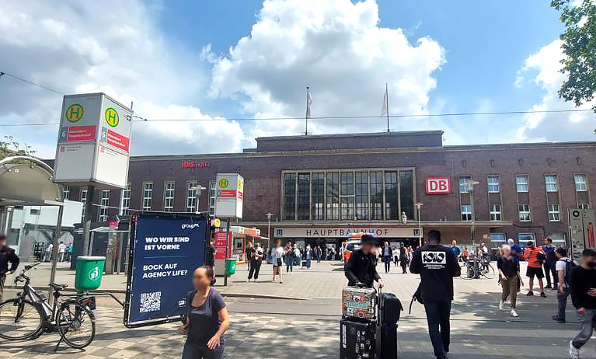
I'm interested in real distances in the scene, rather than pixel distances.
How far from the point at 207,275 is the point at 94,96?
6.65 metres

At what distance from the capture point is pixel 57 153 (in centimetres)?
804

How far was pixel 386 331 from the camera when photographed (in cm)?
511

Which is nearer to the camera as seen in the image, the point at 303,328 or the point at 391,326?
the point at 391,326

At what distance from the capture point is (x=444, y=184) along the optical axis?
137 feet

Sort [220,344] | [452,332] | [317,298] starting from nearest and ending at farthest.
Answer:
[220,344]
[452,332]
[317,298]

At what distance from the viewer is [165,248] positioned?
22.1 feet

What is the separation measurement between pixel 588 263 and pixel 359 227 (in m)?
36.8

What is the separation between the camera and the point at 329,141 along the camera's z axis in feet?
157

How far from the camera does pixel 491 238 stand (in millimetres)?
40097

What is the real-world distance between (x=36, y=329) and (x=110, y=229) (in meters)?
16.0

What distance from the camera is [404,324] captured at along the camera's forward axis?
7854 mm

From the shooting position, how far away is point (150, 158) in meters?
49.1

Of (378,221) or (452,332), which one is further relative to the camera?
(378,221)

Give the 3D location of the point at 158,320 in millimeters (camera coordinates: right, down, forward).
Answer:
(-2723, 2749, 6528)

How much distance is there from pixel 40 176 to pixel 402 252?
61.8ft

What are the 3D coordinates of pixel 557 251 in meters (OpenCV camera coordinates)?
(6.88, 1.92, 9.22)

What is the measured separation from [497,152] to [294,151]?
24.9 metres

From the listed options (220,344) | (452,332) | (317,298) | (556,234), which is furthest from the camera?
(556,234)

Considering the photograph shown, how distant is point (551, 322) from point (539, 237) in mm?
37493

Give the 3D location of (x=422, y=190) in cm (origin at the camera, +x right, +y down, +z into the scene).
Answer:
(1514, 144, 4238)

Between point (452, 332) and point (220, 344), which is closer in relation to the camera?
point (220, 344)

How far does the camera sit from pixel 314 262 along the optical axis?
112ft
